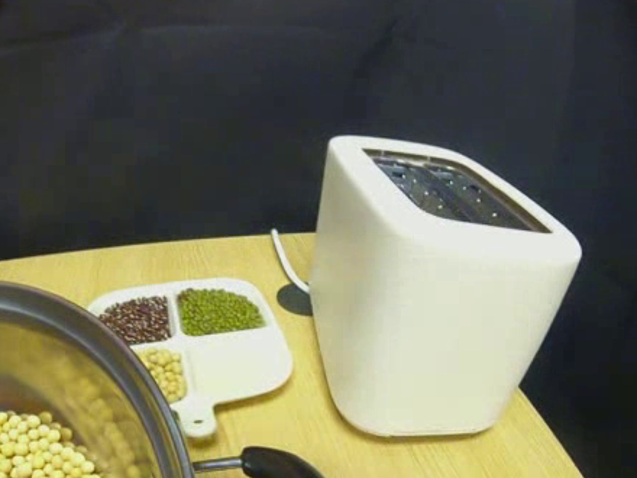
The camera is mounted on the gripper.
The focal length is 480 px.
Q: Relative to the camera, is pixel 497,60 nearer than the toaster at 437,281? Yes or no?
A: no
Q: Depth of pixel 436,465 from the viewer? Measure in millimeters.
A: 252 mm
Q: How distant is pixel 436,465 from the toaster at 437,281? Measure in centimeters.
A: 13.8 cm
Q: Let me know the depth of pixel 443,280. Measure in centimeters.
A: 22.1 cm
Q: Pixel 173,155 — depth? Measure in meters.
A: 0.557 m
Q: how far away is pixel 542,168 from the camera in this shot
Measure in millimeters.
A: 686 mm
